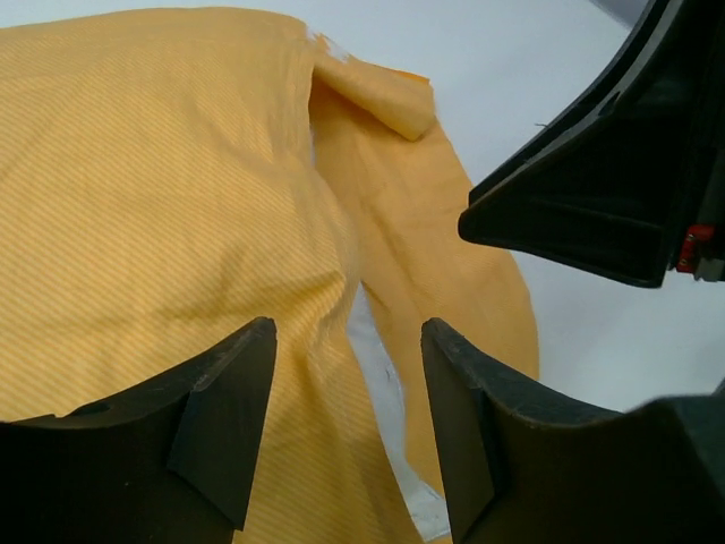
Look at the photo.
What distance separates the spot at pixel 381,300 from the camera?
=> 33.2 cm
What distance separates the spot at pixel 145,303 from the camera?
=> 15.4 cm
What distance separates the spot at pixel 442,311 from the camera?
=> 33.4 cm
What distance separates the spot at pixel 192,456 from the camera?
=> 8.1 cm
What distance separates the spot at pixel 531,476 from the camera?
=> 5.6 cm
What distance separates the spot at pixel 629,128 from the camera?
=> 13.9 cm
